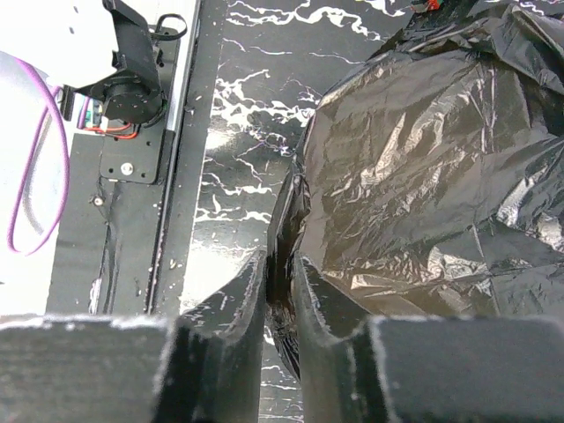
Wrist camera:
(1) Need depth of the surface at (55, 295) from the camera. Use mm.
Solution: 421
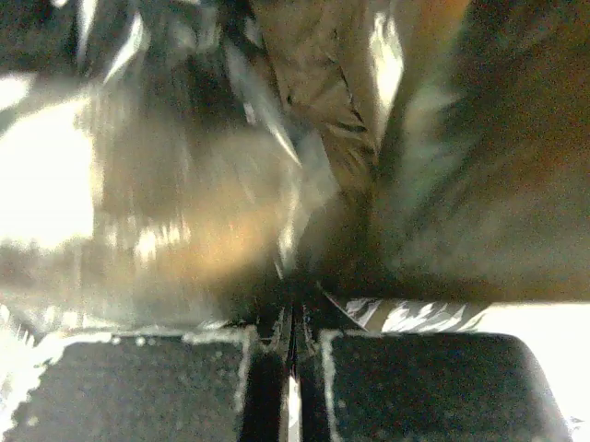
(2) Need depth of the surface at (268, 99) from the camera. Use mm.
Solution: 139
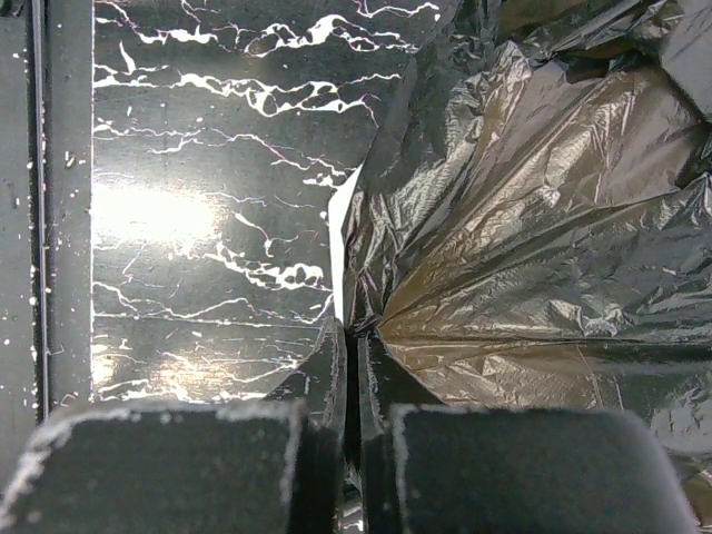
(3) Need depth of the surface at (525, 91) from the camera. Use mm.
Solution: 114
